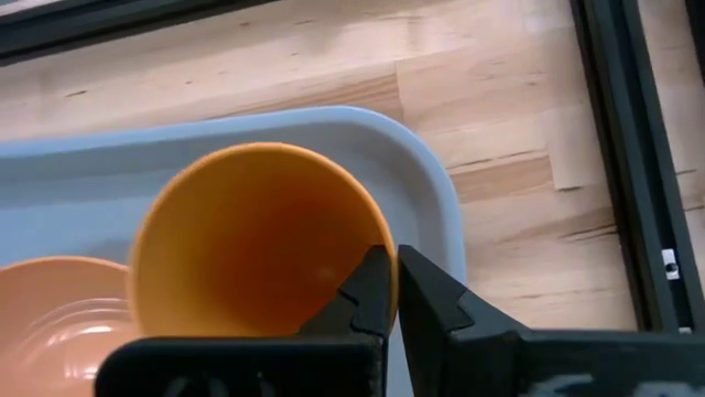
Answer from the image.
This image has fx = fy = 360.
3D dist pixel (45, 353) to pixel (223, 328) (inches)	7.9
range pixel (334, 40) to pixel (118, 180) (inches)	6.8
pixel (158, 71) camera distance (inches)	9.6
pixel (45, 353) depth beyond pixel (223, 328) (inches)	4.2
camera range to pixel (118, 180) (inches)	9.4
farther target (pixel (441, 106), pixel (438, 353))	pixel (441, 106)
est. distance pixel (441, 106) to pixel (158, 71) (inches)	7.6
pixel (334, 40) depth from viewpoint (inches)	9.0
